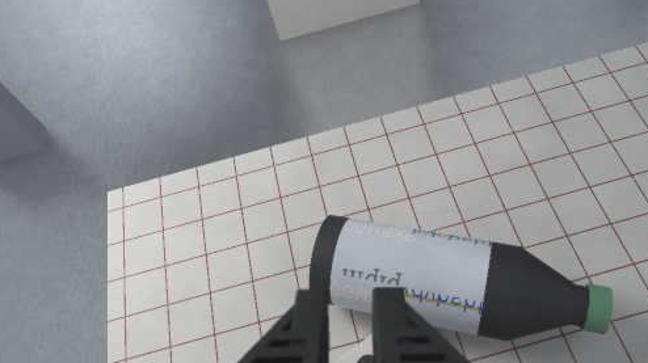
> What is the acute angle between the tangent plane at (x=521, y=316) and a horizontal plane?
54°
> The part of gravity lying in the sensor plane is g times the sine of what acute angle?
34°
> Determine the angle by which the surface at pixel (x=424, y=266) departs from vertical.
80°
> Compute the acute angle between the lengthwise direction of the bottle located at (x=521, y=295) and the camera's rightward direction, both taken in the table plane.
16°
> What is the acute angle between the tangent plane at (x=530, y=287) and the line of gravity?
62°
